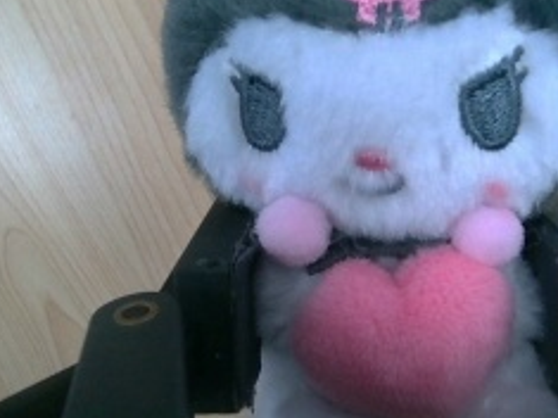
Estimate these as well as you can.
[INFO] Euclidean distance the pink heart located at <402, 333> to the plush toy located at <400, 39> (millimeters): 40
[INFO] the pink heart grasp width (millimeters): 27
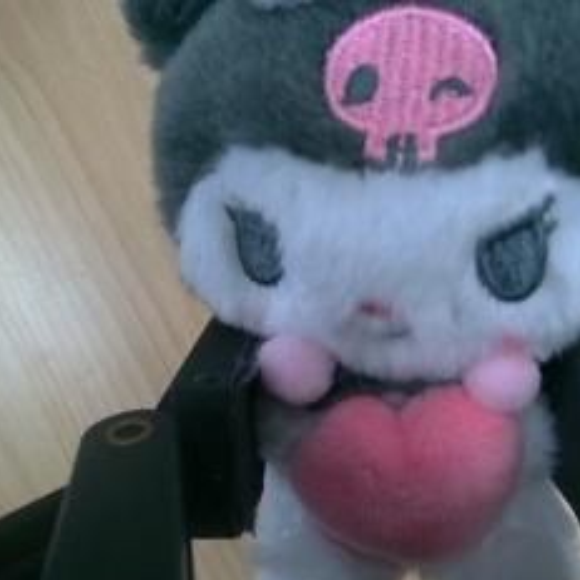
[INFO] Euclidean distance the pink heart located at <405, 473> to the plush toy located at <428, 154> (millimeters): 41
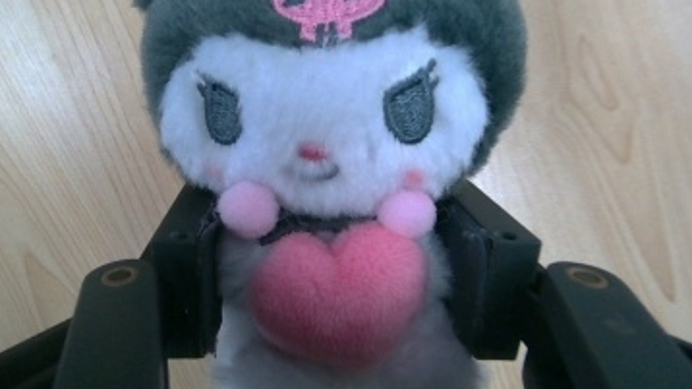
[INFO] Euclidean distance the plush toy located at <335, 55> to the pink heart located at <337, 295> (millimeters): 39
